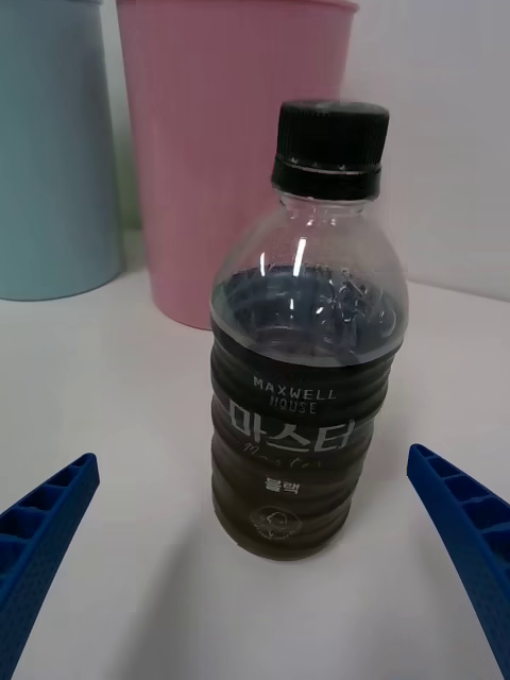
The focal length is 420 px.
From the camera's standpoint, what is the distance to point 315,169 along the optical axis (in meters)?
0.11

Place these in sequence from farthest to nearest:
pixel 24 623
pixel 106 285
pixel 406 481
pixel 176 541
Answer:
pixel 106 285 → pixel 406 481 → pixel 176 541 → pixel 24 623

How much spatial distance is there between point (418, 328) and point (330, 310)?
0.28m

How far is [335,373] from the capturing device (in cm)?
12.4

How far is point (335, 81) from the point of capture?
27.7 cm

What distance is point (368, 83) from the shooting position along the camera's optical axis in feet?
1.19

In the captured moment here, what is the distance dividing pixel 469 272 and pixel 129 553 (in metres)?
0.39

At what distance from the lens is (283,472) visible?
150mm

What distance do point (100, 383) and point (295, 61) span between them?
0.24 meters

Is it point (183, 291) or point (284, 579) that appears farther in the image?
point (183, 291)

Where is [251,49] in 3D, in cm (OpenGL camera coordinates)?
(0.0, 16.6, -23.3)

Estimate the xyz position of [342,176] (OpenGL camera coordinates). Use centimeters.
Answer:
(2.4, 4.4, -11.0)

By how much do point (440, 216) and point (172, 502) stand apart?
1.160 ft

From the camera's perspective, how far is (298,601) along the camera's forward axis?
179 millimetres

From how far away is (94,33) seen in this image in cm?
31.6

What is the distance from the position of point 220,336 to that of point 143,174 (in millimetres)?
215

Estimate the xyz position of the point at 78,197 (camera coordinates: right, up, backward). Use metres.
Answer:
(-0.146, 0.124, -0.351)

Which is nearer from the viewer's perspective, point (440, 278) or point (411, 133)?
point (411, 133)

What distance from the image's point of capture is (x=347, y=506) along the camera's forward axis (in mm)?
189

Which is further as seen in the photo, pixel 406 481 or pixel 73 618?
pixel 406 481

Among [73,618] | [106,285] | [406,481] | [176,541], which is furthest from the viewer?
[106,285]

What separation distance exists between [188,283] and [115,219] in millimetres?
137

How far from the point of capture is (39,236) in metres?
0.35
